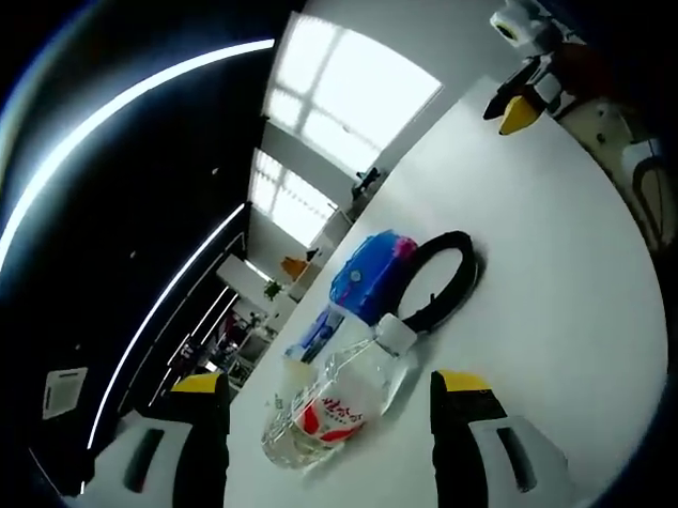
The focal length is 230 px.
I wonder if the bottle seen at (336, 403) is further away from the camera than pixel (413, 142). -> no
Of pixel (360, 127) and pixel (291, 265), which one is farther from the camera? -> pixel (291, 265)
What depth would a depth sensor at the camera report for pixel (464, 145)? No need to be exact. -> ~0.5 m
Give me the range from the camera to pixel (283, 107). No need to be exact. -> ~2.5 m
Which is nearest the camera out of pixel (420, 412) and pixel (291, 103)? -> pixel (420, 412)
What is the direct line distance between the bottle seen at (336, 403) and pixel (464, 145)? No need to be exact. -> ~0.6 m
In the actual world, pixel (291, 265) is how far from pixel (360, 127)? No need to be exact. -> ~2.1 m
